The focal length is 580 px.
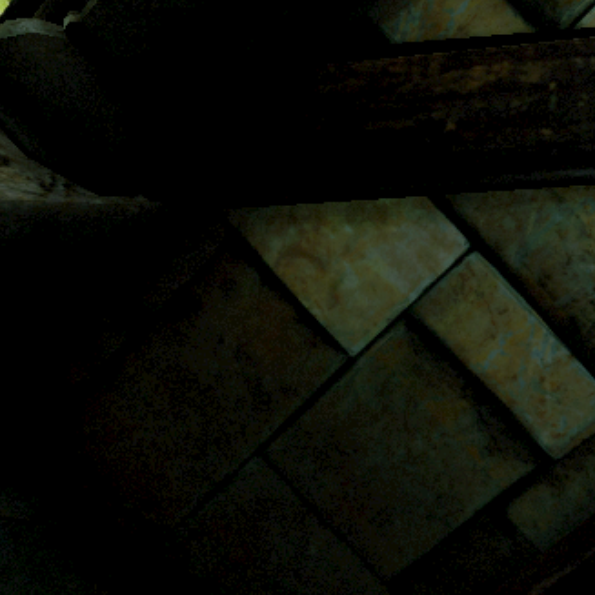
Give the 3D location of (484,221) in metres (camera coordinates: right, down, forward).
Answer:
(0.47, -0.19, 1.37)

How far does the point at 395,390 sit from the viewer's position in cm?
150

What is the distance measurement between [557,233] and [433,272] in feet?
1.04

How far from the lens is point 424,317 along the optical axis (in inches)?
57.1

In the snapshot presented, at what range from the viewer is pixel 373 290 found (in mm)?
1485

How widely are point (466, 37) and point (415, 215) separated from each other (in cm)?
43

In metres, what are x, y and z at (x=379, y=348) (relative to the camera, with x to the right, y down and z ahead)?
(0.23, 0.13, 1.50)

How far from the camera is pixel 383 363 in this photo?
150 cm

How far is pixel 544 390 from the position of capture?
138 cm

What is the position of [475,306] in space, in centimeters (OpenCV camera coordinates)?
(46, 2, 141)

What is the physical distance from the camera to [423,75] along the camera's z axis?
53.1 inches

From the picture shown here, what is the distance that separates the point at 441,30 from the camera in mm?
1308

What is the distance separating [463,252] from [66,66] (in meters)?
0.94

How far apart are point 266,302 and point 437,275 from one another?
46cm

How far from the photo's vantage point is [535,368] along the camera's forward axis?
1.38 m

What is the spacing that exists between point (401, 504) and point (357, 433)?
0.23m

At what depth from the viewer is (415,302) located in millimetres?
1455
